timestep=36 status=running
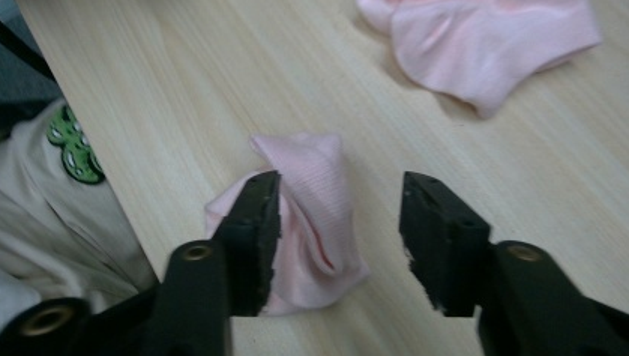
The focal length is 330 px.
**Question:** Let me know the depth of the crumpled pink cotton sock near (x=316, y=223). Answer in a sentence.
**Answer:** The distance between the lens and the crumpled pink cotton sock near (x=316, y=223) is 11.0 centimetres.

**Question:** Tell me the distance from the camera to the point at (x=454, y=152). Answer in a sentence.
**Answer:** From the lens, the point at (x=454, y=152) is about 15.8 centimetres away.

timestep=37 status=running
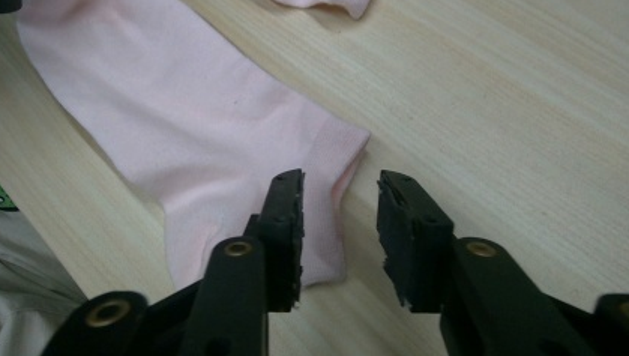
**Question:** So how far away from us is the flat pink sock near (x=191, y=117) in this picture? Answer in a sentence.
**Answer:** The depth of the flat pink sock near (x=191, y=117) is 15.2 centimetres.

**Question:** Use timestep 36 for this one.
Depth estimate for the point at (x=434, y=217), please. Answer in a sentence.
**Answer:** The point at (x=434, y=217) lies at roughly 7.6 centimetres from the camera.

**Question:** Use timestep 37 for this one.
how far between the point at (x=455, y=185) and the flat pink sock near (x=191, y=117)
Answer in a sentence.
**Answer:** The actual distance between the point at (x=455, y=185) and the flat pink sock near (x=191, y=117) is close to 12.0 centimetres.

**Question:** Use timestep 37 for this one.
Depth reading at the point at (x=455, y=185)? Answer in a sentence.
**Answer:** The image puts the point at (x=455, y=185) at a depth of 13.0 centimetres.

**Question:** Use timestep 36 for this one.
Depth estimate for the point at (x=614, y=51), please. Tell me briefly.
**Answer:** The depth of the point at (x=614, y=51) is 16.4 centimetres.

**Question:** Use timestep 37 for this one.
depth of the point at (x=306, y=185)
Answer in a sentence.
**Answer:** Measured from the camera, the point at (x=306, y=185) is 12.0 centimetres away.

